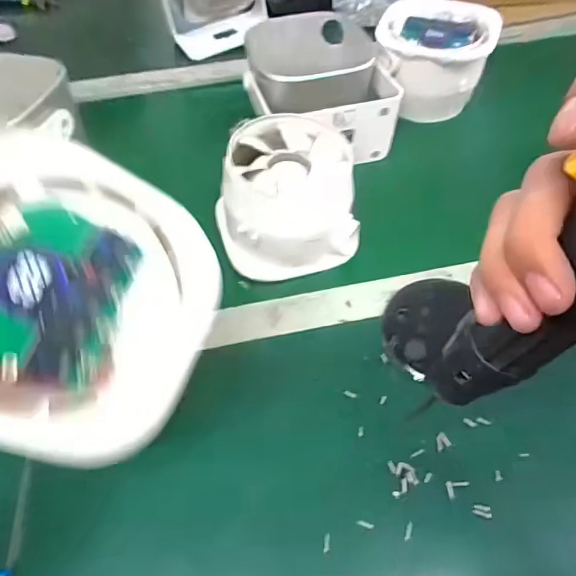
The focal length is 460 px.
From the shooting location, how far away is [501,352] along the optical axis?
17.5cm

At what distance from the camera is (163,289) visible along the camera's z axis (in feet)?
0.84

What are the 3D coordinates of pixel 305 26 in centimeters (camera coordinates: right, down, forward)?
(2.2, -33.4, 58.5)

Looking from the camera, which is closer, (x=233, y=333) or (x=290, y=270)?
(x=233, y=333)

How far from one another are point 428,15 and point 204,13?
0.998 feet

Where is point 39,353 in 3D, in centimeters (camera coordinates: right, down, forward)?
(-11.8, 3.1, 21.9)

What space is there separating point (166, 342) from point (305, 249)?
0.22m

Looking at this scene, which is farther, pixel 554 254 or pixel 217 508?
pixel 217 508

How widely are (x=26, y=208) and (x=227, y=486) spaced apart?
241 millimetres

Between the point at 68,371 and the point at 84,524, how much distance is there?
154mm

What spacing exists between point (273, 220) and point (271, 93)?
0.21 meters

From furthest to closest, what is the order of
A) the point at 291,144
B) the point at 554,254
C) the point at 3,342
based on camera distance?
the point at 291,144 → the point at 3,342 → the point at 554,254

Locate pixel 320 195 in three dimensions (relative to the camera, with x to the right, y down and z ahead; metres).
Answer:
(0.030, -0.086, 0.432)

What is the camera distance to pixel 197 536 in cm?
32.6

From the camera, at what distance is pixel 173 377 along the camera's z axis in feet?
0.84

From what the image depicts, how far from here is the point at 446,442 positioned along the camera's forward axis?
1.159ft

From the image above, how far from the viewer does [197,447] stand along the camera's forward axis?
35.7cm

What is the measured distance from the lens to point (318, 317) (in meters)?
0.42

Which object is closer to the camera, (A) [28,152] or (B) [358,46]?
(A) [28,152]

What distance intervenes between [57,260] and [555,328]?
0.710ft

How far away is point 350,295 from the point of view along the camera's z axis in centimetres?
43.6

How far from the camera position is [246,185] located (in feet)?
1.33

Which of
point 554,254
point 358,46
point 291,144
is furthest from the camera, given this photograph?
point 358,46
